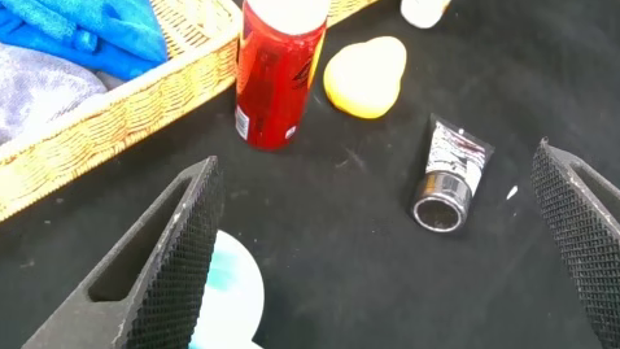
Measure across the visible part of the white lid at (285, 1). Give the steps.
Actual span ≈ 5.2 cm
Opposite edges: (248, 1), (328, 1)
Span in pixels = 328 − 248 = 80 px
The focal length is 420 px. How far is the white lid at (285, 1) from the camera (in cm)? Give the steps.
Depth = focal length × actual span ÷ span in pixels = 420 × 5.2 ÷ 80 = 27.3 cm
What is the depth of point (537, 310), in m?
0.372
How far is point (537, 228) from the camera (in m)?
0.415
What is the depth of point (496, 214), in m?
0.410
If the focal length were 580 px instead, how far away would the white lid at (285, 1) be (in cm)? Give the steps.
Depth = focal length × actual span ÷ span in pixels = 580 × 5.2 ÷ 80 = 37.7 cm
